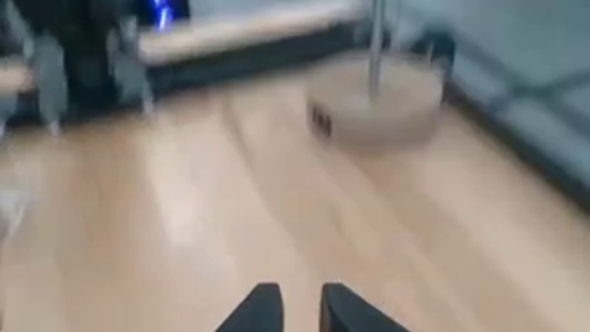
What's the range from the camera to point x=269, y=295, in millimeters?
96 millimeters or so.
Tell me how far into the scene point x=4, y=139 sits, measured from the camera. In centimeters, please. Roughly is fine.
Approximately 62 centimeters.
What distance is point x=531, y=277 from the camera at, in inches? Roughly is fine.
It's roughly 18 inches from the lens.
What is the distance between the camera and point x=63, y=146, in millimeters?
Point x=63, y=146 sits about 607 millimeters away.
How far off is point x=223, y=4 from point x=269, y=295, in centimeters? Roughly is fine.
Around 306 centimeters, point to point.
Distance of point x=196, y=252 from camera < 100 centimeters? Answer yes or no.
yes
